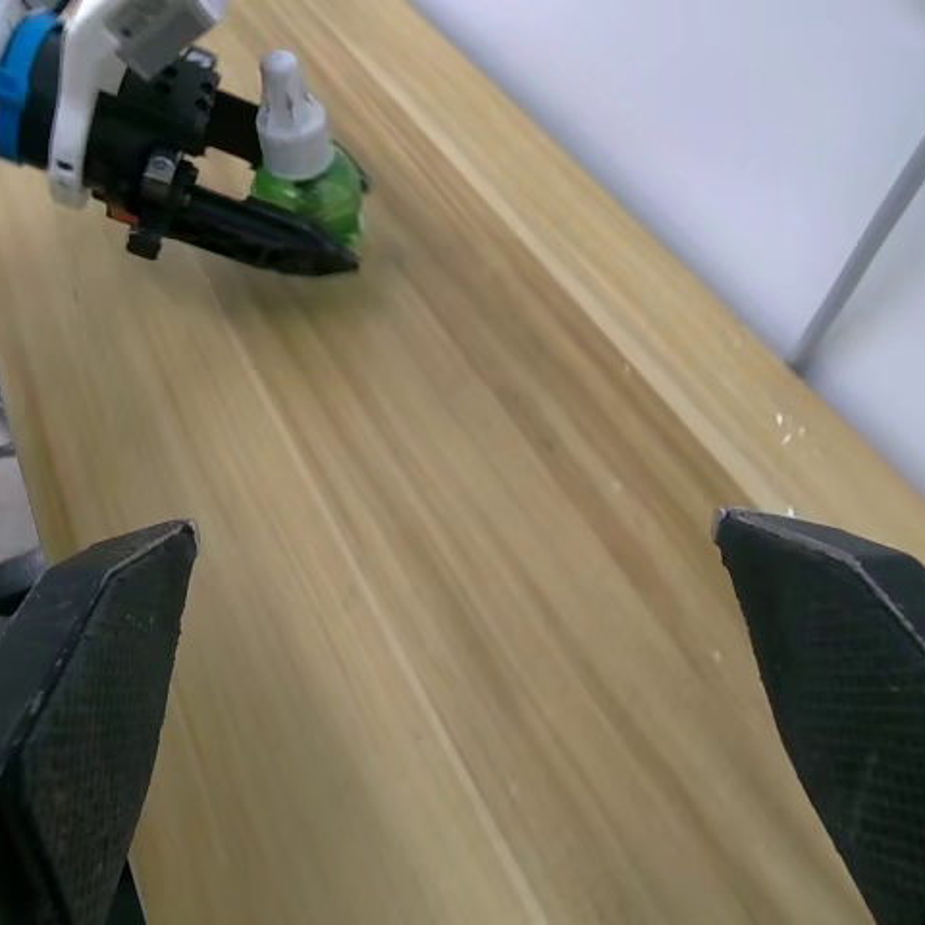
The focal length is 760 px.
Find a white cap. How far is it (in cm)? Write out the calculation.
Location: (293, 133)
Edges: (277, 51), (303, 179)
Apparent span = √((303 - 277)² + (179 - 51)²) = 131 px
True span ≈ 4.9 cm
Depth = focal length · true span / apparent span = 760 · 4.9 / 131 = 28.4 cm
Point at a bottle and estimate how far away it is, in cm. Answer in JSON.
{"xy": [307, 174], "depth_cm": 31.6}
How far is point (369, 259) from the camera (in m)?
0.359
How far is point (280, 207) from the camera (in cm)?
31.4
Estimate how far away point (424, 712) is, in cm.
24.5
